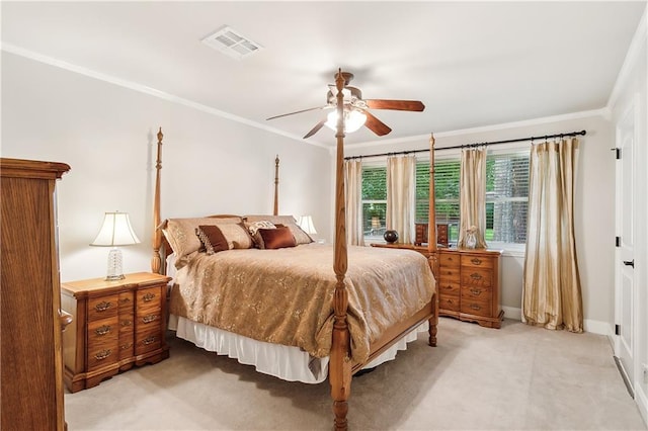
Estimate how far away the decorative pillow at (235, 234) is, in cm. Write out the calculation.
Opposite edges: (217, 224), (252, 246)
Physical size ≈ 42.0 cm
Apparent size = √((252 - 217)² + (246 - 224)²) = 41 px
Focal length ≈ 340 px
Depth = focal length × physical size / apparent size = 340 × 42.0 / 41 = 348.3 cm
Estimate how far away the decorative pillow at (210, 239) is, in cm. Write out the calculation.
Opposite edges: (204, 224), (219, 252)
Physical size ≈ 29.4 cm
Apparent size = √((219 - 204)² + (252 - 224)²) = 32 px
Depth = focal length × physical size / apparent size = 340 × 29.4 / 32 = 312.4 cm
